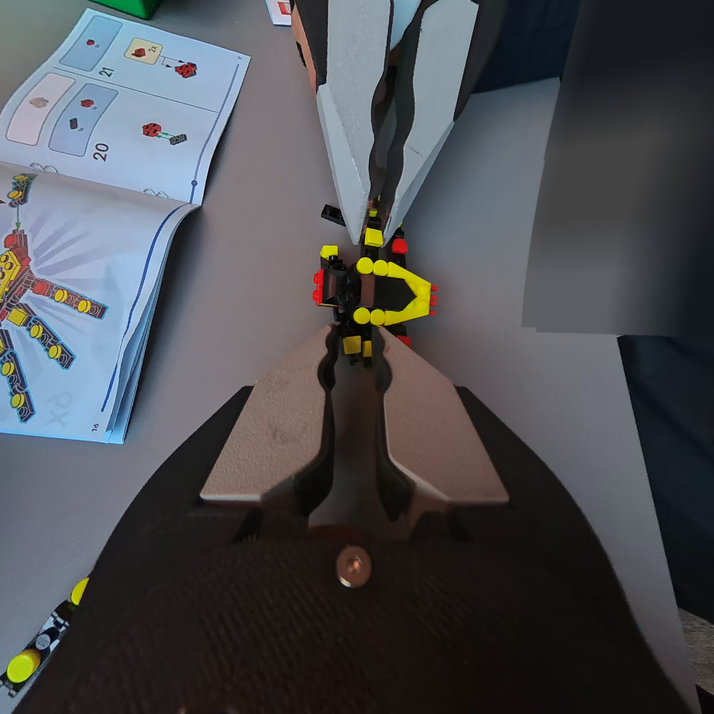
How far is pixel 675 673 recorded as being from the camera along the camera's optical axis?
143 mm

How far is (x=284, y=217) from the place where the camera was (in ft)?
0.582

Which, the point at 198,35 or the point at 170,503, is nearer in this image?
the point at 170,503

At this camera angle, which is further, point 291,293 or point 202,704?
point 291,293

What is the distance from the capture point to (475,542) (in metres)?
0.056

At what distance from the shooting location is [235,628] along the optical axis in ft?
0.141

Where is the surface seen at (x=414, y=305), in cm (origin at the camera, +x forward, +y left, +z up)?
(15.1, -2.9, 2.6)

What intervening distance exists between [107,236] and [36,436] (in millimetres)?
90

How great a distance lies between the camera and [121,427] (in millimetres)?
128

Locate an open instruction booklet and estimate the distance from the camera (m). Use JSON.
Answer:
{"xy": [115, 193], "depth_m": 0.154}

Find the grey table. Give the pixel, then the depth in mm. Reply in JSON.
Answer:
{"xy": [251, 271], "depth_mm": 164}

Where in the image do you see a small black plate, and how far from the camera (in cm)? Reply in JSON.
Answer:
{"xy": [332, 214], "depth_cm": 17.8}

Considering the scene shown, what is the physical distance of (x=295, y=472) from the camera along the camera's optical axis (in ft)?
0.225

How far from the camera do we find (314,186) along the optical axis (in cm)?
18.8

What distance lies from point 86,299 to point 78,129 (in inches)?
4.39

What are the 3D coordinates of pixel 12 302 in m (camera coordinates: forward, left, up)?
(0.124, 0.143, 0.022)

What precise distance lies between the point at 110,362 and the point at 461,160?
0.824 ft

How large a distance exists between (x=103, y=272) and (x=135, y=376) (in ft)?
0.157

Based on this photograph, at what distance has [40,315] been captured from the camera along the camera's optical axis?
124 mm

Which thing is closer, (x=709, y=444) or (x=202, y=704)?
(x=202, y=704)
